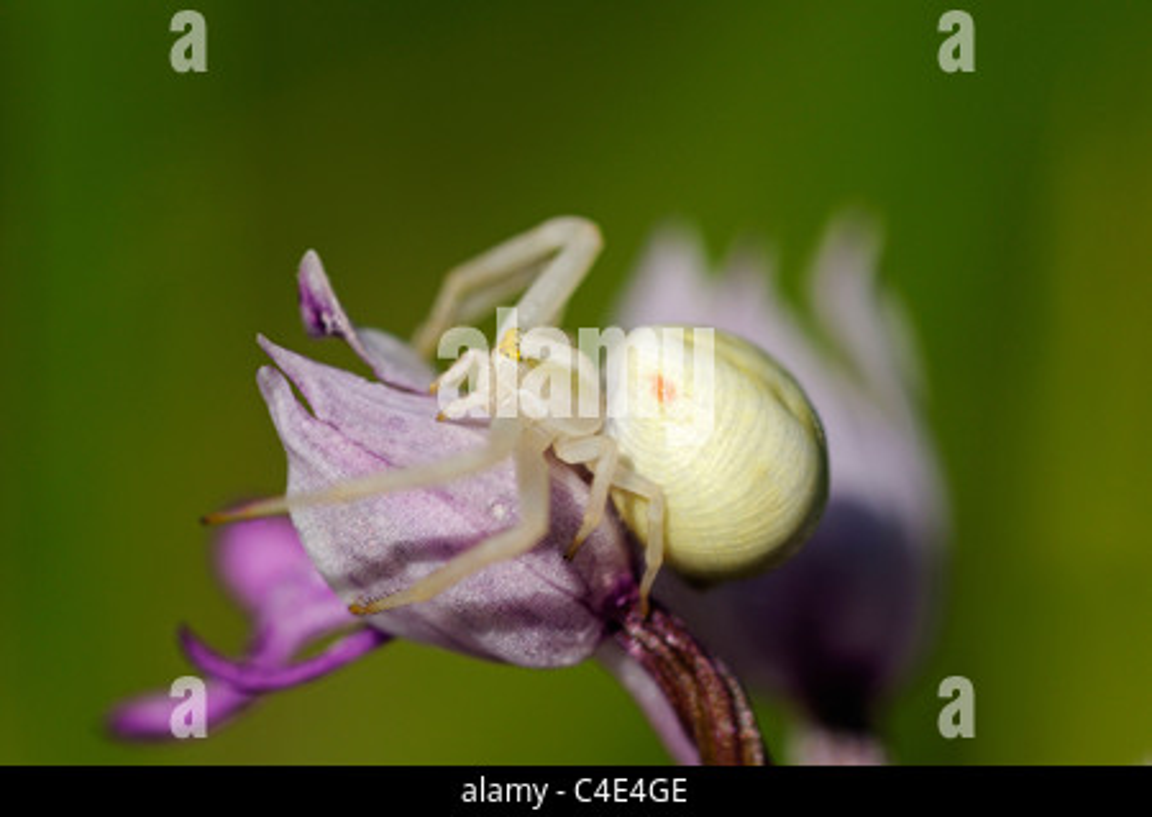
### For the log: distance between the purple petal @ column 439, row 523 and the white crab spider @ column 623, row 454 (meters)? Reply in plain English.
Straight-line distance, the purple petal @ column 439, row 523 to the white crab spider @ column 623, row 454: 0.006 m.

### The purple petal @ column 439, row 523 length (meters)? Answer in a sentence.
Measured end to end, the purple petal @ column 439, row 523 is approximately 0.011 m.

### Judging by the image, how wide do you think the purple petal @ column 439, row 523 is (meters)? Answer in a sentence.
The purple petal @ column 439, row 523 measures 0.006 m across.

